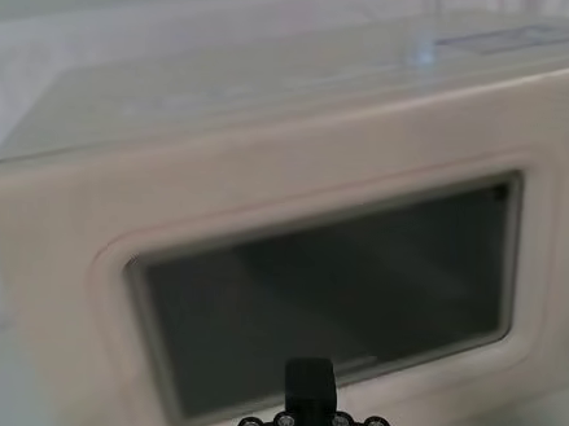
viewer distance to the spot at pixel (478, 404) = 36.9cm
the spot at pixel (33, 313) camera range = 24.3cm
depth reading for the spot at pixel (436, 110) = 25.9cm
foreground pick, the spot at pixel (118, 244) vs the spot at pixel (379, 288) = the spot at pixel (118, 244)
far object the spot at pixel (405, 320) vs the spot at pixel (275, 7) = the spot at pixel (275, 7)
